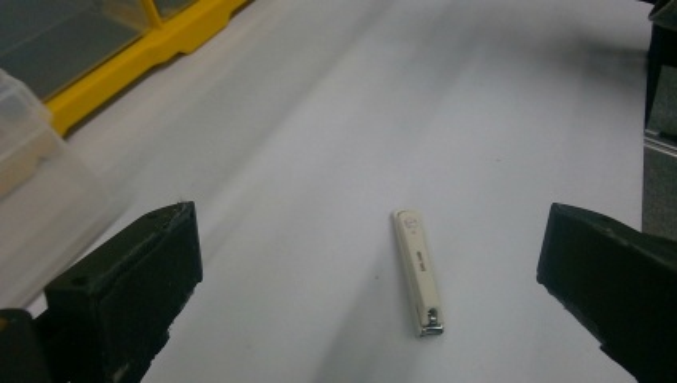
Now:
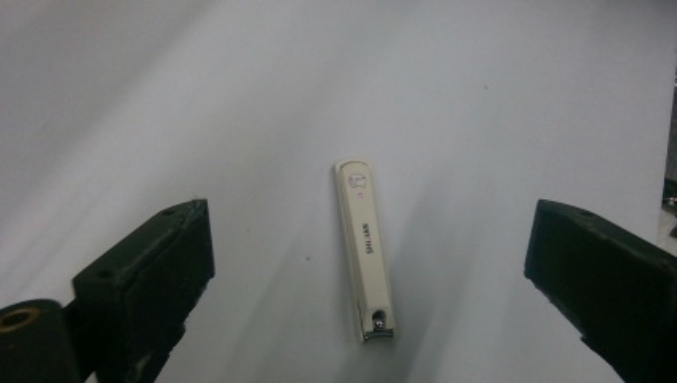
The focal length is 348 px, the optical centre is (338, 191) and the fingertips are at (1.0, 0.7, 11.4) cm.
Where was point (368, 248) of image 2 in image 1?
[421, 267]
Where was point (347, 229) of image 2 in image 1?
[405, 255]
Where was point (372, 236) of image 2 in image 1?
[424, 260]
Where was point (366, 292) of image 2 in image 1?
[422, 296]
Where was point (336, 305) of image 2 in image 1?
[398, 310]
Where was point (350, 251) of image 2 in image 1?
[408, 270]
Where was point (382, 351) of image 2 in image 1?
[435, 344]
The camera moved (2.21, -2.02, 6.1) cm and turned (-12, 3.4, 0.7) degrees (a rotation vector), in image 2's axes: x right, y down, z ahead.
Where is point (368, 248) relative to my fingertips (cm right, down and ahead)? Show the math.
Same point in image 1: (421, 267)
Lens distortion: small
Corrected for the turn = (421, 267) rotated by (12, -3.4, -0.7) degrees = (398, 192)
Parallax in y = 192 - 248 = -56 px
Pixels from centre = 192 - 191 = 1 px
Depth = (focal length · move down - pixels from centre · move ahead) / parallax = (348 · (-2.02) - 1 · 6.1) / (-56) = (-702.96 - 6.1) / (-56) = -709.06 / (-56) = 12.7 cm
Right of the camera = (x - centre x) · depth / focal length = (368 - 338) · 12.7 / 348 = 1.1 cm
Down from the camera = (y - centre y) · depth / focal length = (248 - 191) · 12.7 / 348 = 2.1 cm
Offset = (right, down, depth) - fingertips = (1.1, 2.1, 12.7) - (1.0, 0.7, 11.4) = (0.1, 1.4, 1.3) cm
Would closing now pinch that exact spot? maybe
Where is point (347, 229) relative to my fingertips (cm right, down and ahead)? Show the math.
Same point in image 1: (405, 255)
Lens distortion: small
Corrected for the turn = (405, 255) rotated by (12, -3.4, -0.7) degrees = (383, 180)
Parallax in y = 180 - 229 = -49 px
Pixels from centre = 180 - 191 = -11 px
Depth = (focal length · move down - pixels from centre · move ahead) / parallax = (348 · (-2.02) - (-11) · 6.1) / (-49) = (-702.96 - (-67.1)) / (-49) = -635.86 / (-49) = 13.0 cm
Right of the camera = (x - centre x) · depth / focal length = (347 - 338) · 13.0 / 348 = 0.3 cm
Down from the camera = (y - centre y) · depth / focal length = (229 - 191) · 13.0 / 348 = 1.4 cm
Offset = (right, down, depth) - fingertips = (0.3, 1.4, 13.0) - (1.0, 0.7, 11.4) = (-0.7, 0.7, 1.6) cm
Would closing now pinch that exact spot? maybe
